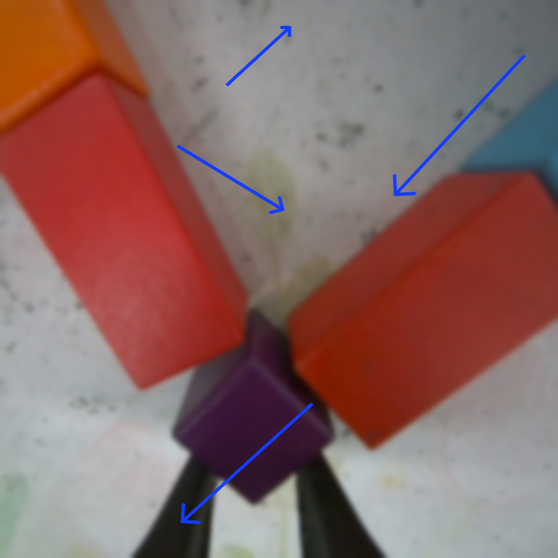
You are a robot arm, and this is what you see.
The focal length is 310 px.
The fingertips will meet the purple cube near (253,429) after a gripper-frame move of 0.0 centimetres left, 2.3 centimetres up and 1.1 centimetres back.
